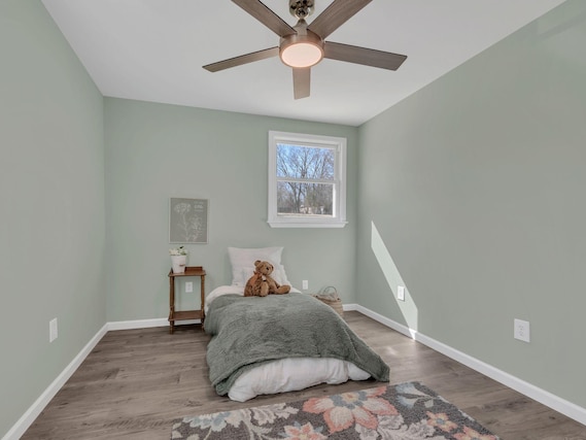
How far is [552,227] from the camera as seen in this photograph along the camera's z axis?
2.10 metres

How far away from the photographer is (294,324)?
8.05 feet

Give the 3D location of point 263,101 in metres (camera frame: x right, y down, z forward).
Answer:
(-0.33, -1.31, 3.67)

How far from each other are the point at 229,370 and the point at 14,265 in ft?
4.48

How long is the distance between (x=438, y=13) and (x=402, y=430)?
2.54 m

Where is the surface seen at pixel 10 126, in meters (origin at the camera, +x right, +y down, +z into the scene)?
(-1.48, -0.49, 1.77)

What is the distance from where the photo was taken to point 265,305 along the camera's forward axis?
9.09ft

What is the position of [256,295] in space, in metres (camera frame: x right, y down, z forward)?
(-0.35, 0.73, 3.22)

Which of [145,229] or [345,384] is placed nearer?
[345,384]

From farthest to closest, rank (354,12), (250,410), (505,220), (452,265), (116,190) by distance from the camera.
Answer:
(116,190), (452,265), (505,220), (250,410), (354,12)

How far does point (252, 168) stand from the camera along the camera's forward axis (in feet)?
13.6

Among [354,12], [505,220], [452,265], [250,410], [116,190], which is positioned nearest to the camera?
[354,12]

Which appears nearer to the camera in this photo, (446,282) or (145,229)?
(446,282)

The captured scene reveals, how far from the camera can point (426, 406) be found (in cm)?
208

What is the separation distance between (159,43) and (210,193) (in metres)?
1.75

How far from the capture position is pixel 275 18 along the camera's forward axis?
5.48 feet

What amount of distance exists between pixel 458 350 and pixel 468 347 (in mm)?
109

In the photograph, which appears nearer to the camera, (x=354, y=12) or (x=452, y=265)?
(x=354, y=12)

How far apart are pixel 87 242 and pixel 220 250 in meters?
1.39

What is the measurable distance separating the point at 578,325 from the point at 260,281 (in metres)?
2.44

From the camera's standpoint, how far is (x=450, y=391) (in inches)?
90.3

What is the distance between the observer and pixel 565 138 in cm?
202

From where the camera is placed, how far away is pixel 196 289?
3.89 meters
